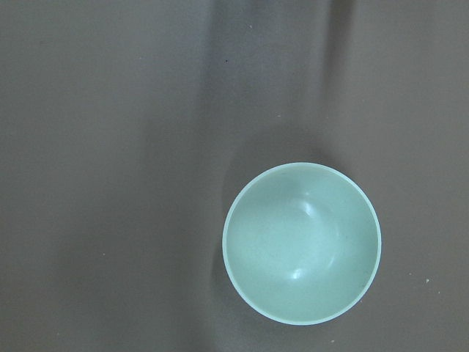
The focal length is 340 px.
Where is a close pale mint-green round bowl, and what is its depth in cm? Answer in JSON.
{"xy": [302, 235], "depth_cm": 33.7}
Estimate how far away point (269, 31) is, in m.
0.350
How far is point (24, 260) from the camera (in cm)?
32.2
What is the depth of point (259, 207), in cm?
33.0
